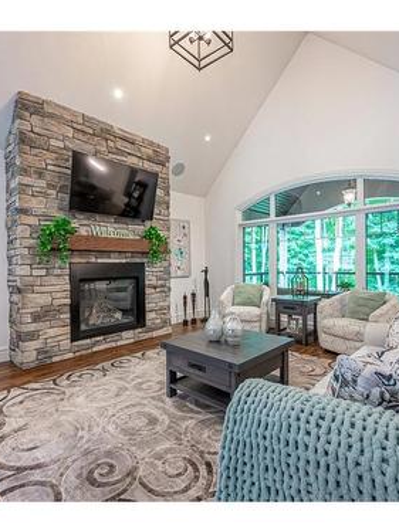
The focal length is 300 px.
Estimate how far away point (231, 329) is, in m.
2.51
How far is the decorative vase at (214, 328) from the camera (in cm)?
260.2
